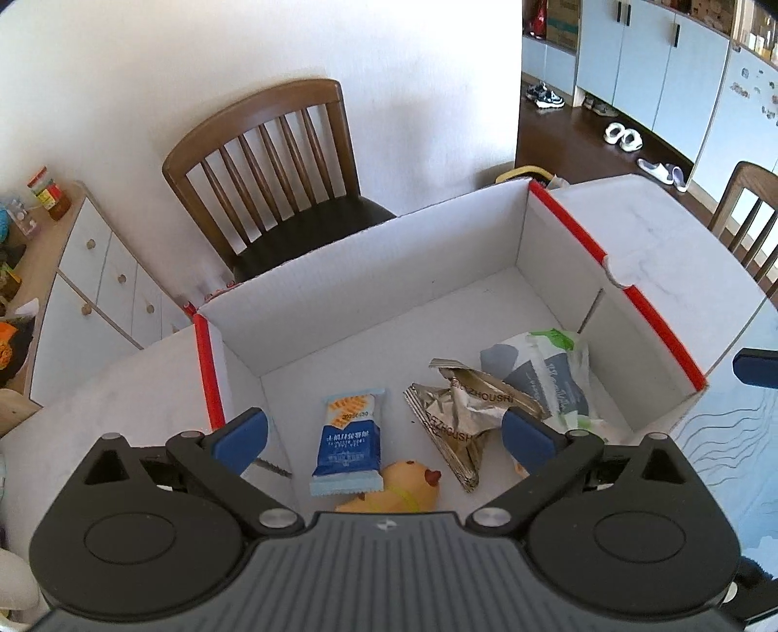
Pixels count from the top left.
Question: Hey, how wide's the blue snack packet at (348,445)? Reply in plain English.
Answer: 4.4cm or so.

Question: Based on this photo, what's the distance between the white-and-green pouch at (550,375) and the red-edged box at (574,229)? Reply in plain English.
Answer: Just about 10.8cm.

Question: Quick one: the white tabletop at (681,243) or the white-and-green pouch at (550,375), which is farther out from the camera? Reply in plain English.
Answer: It's the white tabletop.

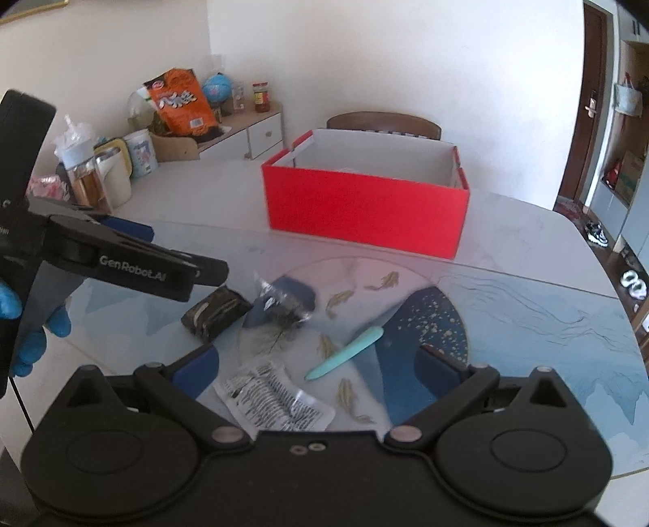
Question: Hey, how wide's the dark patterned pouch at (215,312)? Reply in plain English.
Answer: 4.1cm or so.

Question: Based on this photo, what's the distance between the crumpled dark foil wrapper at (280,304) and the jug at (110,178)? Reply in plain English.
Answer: Just about 56.3cm.

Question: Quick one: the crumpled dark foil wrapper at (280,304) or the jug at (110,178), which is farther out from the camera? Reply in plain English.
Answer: It's the jug.

